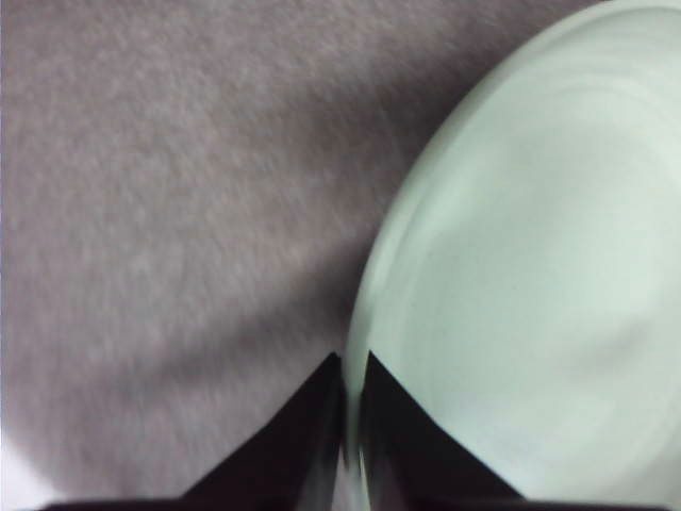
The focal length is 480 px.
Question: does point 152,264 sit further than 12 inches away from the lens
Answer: No.

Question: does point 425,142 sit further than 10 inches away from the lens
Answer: No.

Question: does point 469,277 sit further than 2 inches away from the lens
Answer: Yes.

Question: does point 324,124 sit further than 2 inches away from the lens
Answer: Yes.

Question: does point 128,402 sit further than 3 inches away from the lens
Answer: Yes.

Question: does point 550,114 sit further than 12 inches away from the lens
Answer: No.

